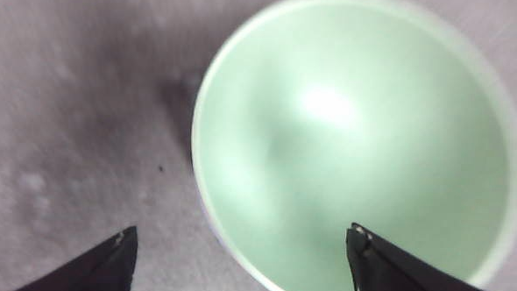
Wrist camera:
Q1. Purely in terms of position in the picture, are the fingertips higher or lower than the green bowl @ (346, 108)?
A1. lower

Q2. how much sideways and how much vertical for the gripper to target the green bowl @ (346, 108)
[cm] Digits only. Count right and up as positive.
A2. 7.0, 0.8

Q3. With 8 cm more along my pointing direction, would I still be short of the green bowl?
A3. yes

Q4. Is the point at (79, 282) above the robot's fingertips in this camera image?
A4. no

